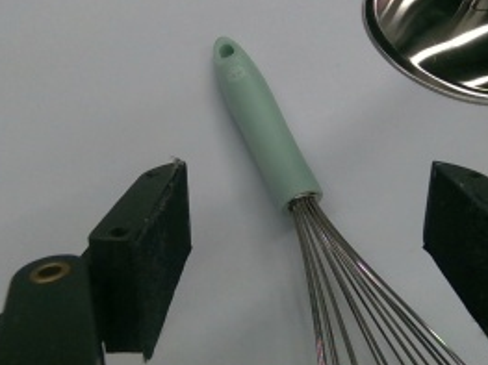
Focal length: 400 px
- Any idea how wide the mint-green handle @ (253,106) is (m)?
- 0.021m
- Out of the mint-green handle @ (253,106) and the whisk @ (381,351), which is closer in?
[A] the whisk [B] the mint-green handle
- [A] the whisk
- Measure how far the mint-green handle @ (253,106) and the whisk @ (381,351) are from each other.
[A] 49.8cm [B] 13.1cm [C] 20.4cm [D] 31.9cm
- [B] 13.1cm
